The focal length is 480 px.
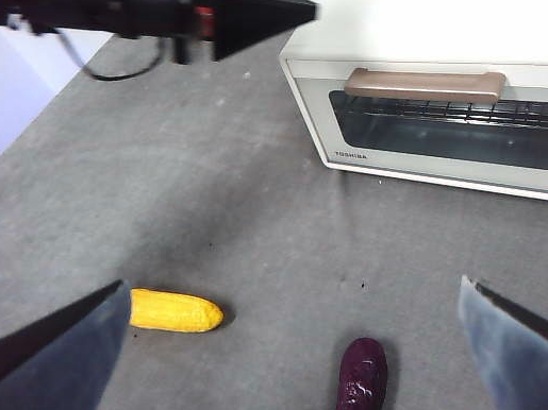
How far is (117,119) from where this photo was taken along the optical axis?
860 mm

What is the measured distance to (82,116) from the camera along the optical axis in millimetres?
902

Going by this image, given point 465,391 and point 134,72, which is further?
point 134,72

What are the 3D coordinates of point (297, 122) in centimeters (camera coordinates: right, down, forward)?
(3.4, -12.1, 69.8)

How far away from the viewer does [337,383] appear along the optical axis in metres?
0.463

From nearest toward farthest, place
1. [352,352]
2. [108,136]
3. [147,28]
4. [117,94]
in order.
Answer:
[147,28] → [352,352] → [108,136] → [117,94]

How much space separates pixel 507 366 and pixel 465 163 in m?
0.407

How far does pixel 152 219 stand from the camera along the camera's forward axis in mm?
682

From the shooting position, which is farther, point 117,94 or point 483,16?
point 117,94

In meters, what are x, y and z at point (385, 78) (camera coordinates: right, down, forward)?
(0.098, -0.112, 0.414)

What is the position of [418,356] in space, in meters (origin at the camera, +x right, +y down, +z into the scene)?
(0.137, 0.144, 0.450)

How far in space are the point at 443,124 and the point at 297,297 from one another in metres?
0.240

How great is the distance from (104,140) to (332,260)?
1.604 feet

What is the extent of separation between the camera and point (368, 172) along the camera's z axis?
56.9 cm

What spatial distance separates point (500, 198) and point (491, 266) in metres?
0.085

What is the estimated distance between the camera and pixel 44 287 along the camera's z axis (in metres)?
0.677

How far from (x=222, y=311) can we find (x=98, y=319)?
455mm

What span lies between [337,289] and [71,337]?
17.23 inches

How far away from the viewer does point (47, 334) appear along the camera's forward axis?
98mm

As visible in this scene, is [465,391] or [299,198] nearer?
[465,391]

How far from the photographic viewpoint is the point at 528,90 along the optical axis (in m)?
0.374

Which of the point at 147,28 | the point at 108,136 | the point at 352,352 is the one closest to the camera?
the point at 147,28

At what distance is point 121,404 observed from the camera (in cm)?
53.2
